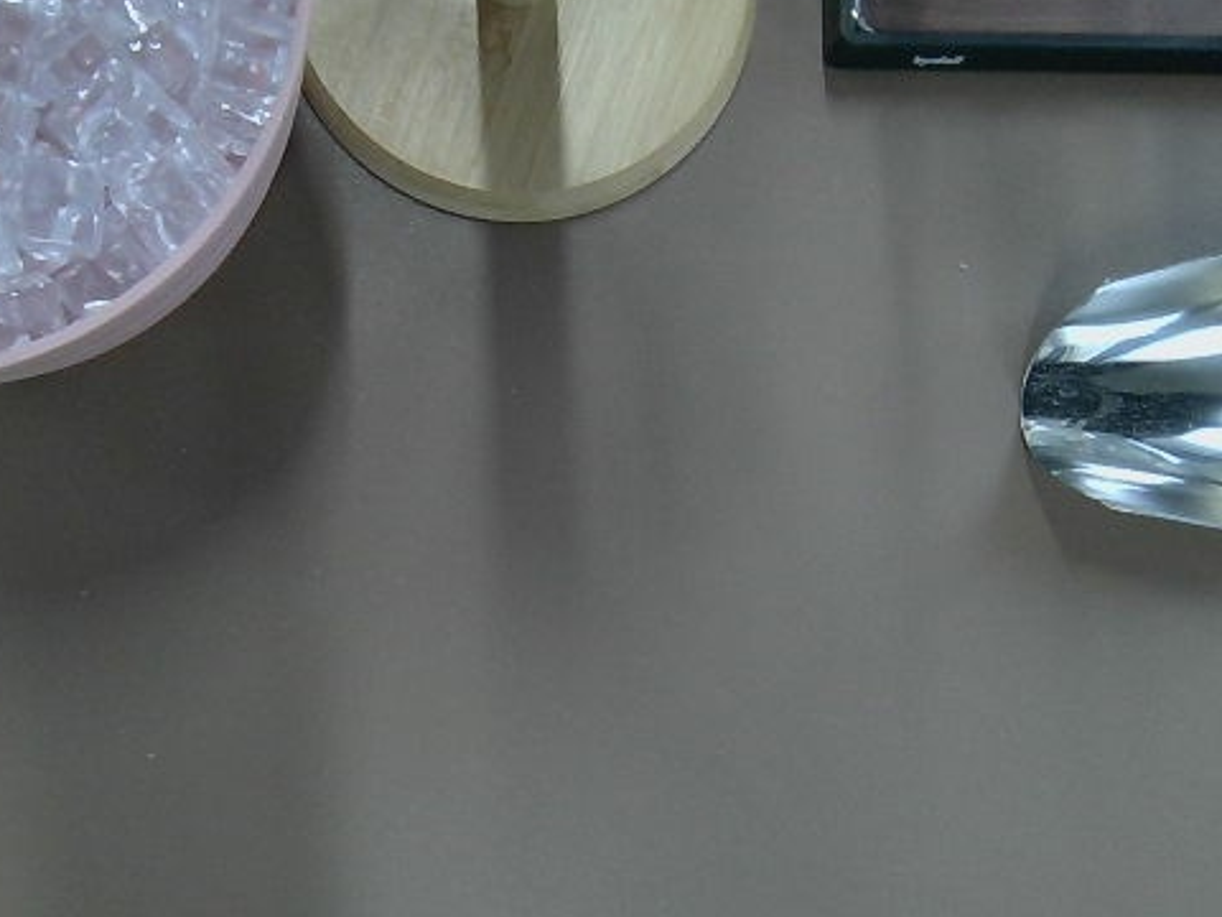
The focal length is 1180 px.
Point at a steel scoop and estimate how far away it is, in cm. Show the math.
Pixel: (1177, 401)
Opposite edges: (1163, 268), (1163, 520)
Span in pixels = 520 − 268 = 252 px
Real span ≈ 7.7 cm
Distance = focal length × real span / span in pixels = 1180 × 7.7 / 252 = 36.1 cm
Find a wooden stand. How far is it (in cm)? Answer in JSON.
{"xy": [530, 92], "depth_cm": 36.8}
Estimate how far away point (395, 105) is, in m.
0.367
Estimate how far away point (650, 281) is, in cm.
37.8
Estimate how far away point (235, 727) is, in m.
0.368
